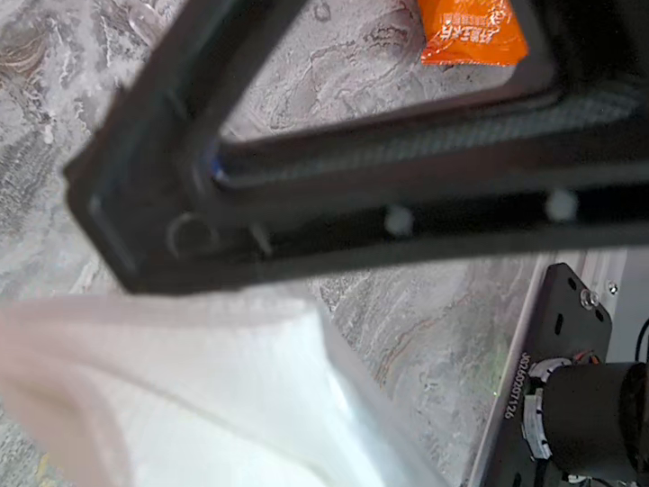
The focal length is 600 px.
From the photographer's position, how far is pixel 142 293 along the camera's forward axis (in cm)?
6.7

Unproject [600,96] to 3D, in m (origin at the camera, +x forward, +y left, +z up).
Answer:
(0.064, -0.028, 0.014)

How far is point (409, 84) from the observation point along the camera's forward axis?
39.2 centimetres

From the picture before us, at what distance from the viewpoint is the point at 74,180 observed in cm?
6.2

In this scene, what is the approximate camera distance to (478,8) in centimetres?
38.4

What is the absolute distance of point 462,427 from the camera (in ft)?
1.20

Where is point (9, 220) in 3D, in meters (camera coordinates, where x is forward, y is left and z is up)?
(0.234, 0.126, 0.009)

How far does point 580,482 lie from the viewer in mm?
395

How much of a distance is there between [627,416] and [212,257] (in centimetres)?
34.4

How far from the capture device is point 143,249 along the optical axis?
0.07 m

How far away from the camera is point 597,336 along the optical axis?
1.480 ft

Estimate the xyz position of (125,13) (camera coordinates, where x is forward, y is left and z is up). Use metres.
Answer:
(0.279, 0.095, 0.103)

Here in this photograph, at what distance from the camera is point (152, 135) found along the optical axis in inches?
2.34
